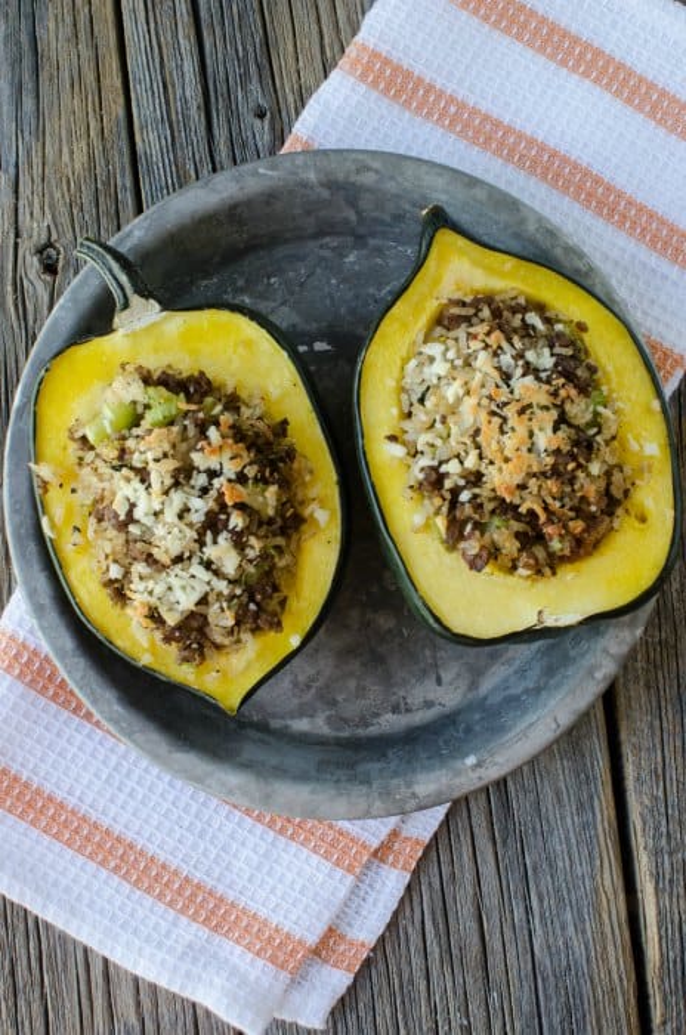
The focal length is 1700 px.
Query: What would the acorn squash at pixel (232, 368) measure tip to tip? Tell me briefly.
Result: Somewhere around 5.6 in.
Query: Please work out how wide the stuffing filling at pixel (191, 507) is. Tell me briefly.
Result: About 2.8 in, judging by the image.
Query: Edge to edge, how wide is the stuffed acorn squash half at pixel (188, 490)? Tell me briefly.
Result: Best guess: 3.5 in.
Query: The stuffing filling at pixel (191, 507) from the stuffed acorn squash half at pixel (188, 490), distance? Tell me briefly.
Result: Around 0.2 in, point to point.
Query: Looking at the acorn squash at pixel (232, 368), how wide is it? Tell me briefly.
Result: Best guess: 3.5 in.
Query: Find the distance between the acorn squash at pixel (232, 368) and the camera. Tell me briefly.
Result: I'd estimate 20.5 in.
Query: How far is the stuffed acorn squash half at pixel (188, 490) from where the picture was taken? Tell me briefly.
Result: I'd estimate 19.7 in.
